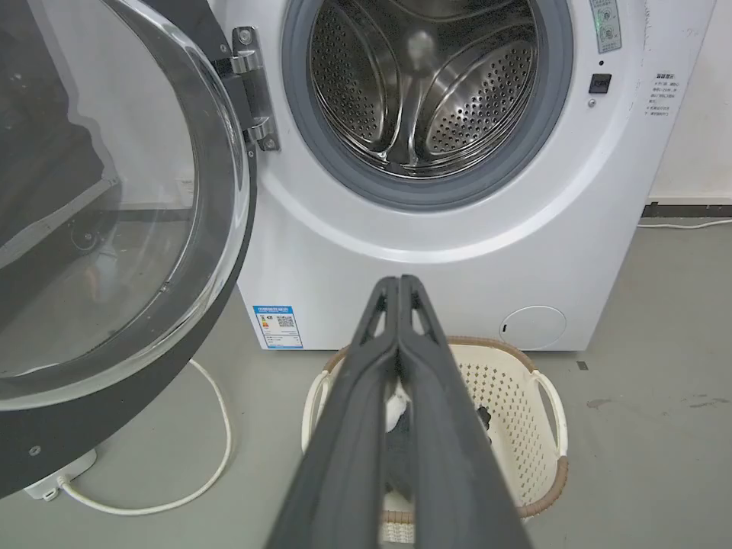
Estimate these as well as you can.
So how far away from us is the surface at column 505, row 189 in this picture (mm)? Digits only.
492
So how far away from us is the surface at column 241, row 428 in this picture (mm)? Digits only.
635
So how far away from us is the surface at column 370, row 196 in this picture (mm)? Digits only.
528
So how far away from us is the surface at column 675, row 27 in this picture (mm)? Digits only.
335
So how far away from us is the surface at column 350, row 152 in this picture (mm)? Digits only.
524
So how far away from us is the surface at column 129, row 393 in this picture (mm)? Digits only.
372
